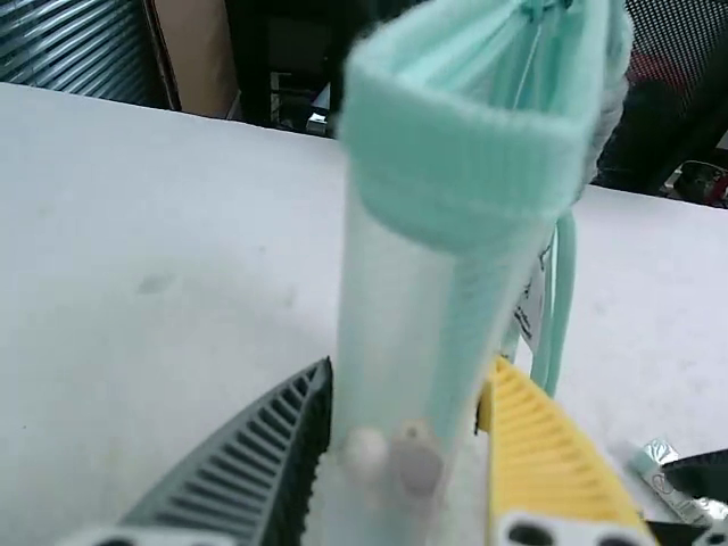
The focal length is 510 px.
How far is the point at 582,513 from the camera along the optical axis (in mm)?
80

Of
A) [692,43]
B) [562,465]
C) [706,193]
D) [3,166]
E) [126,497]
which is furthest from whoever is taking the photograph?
[706,193]

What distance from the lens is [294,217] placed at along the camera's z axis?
375 mm

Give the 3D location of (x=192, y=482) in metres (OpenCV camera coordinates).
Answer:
(-0.028, 0.034, 0.085)

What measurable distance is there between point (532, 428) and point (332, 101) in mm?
604

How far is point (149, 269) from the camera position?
0.32 m

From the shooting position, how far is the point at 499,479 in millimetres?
89

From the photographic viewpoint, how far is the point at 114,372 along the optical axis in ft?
0.86

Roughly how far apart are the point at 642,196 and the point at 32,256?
48.8 cm

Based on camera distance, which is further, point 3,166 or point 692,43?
point 692,43

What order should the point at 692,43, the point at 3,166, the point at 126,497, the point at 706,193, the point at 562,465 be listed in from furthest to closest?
the point at 706,193 > the point at 692,43 > the point at 3,166 > the point at 126,497 > the point at 562,465

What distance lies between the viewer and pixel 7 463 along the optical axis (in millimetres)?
220

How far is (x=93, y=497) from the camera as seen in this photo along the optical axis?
0.710 feet

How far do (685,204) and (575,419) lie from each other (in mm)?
302

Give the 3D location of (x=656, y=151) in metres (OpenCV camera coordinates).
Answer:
(0.339, -0.142, 0.599)

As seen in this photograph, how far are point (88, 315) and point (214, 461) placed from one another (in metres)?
0.23

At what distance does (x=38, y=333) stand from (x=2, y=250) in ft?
0.24

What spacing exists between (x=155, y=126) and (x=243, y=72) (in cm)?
98.0

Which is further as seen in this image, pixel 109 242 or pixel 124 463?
pixel 109 242

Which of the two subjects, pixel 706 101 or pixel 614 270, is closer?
pixel 614 270

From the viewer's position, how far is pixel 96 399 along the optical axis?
24.9 cm

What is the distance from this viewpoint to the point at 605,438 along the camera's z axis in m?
0.28

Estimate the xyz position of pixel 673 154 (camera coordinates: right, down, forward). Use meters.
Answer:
(0.361, -0.140, 0.602)
